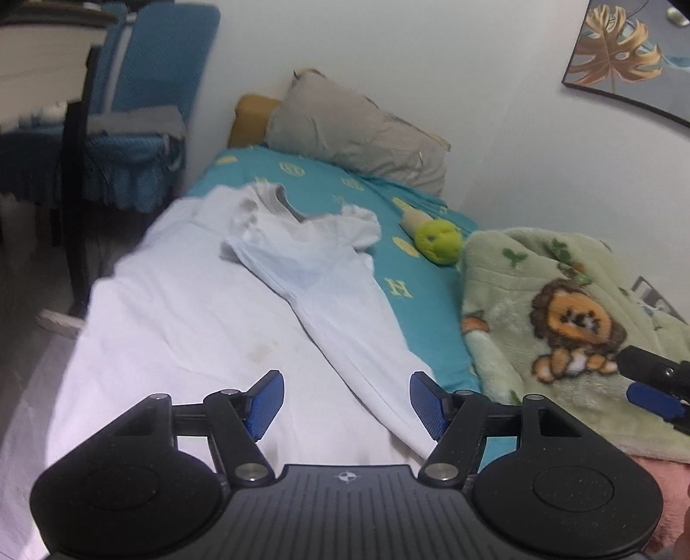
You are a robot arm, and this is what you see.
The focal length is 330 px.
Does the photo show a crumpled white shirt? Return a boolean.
True

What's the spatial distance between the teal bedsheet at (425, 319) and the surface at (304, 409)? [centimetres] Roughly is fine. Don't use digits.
Twenty-eight centimetres

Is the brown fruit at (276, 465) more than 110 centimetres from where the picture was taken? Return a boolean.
No brown fruit in view

